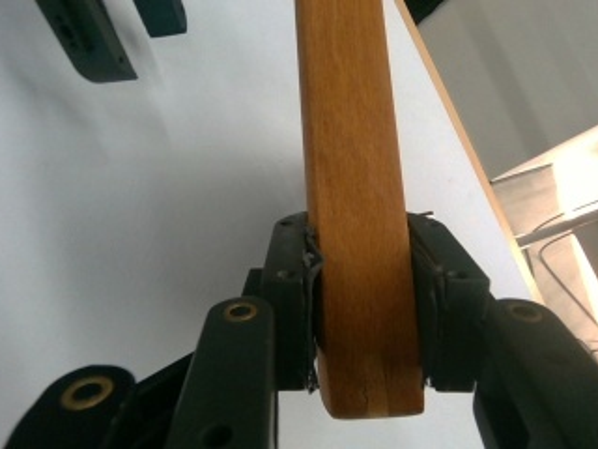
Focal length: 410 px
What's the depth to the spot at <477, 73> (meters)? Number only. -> 1.658
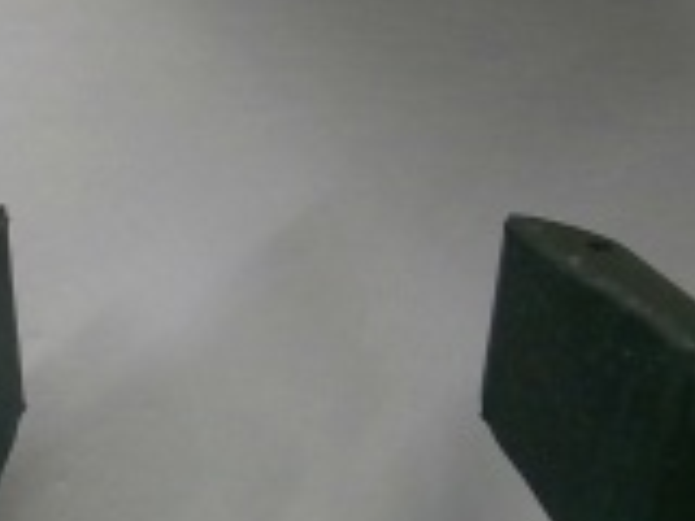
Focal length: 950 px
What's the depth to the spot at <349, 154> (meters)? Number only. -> 0.154
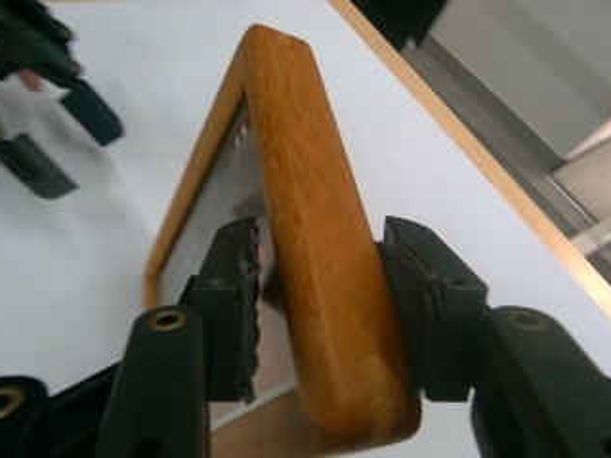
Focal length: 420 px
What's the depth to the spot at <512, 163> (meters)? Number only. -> 1.634
